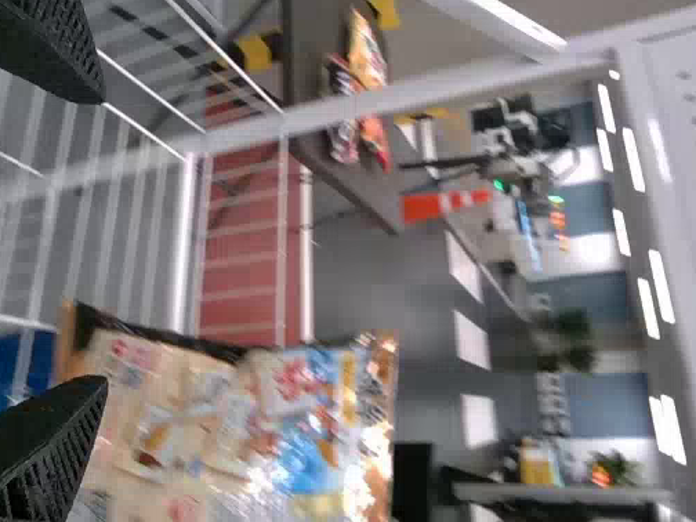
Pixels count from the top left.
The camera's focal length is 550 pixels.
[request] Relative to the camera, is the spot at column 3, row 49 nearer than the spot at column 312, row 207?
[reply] yes
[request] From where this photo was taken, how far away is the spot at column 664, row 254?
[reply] 30.2 cm
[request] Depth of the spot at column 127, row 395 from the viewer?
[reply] 31.0 cm
